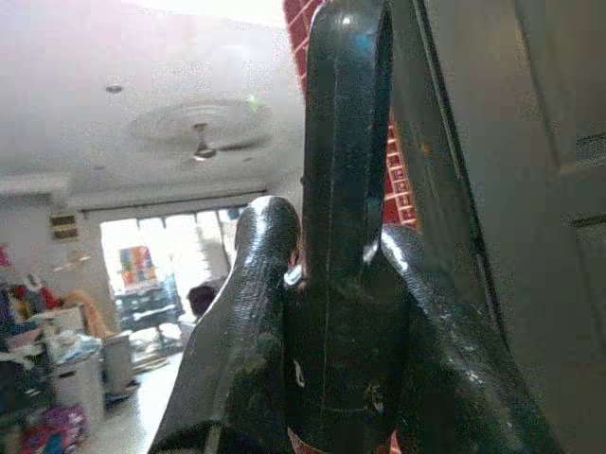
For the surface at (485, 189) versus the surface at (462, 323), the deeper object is the surface at (485, 189).
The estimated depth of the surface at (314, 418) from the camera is 68 millimetres.
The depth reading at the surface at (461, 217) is 648 millimetres.
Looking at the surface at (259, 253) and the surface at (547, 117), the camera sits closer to the surface at (259, 253).
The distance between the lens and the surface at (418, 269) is 69 millimetres.
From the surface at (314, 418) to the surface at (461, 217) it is 637 millimetres.
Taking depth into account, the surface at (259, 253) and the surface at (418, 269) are 30 millimetres apart.
